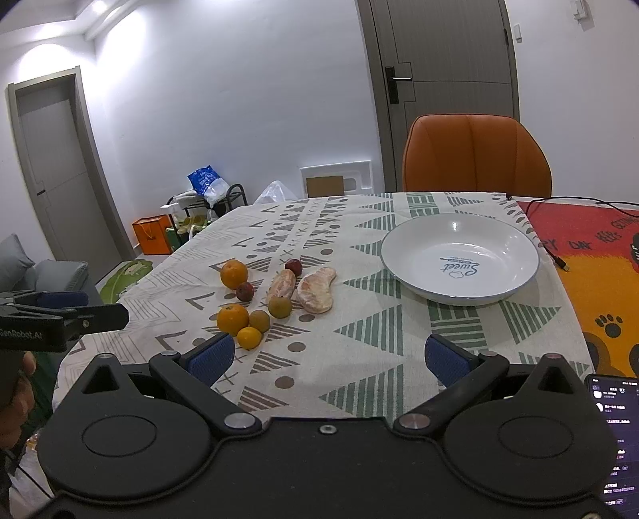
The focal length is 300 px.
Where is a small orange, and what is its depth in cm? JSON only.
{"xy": [234, 272], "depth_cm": 40.3}
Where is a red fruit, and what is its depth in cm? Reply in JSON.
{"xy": [294, 265], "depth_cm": 41.5}
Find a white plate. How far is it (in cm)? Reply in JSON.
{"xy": [451, 258], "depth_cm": 38.3}
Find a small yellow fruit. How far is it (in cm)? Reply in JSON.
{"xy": [249, 337], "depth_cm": 30.4}
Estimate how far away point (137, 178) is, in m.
2.223
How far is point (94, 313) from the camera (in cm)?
15.5
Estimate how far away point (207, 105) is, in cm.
177.0
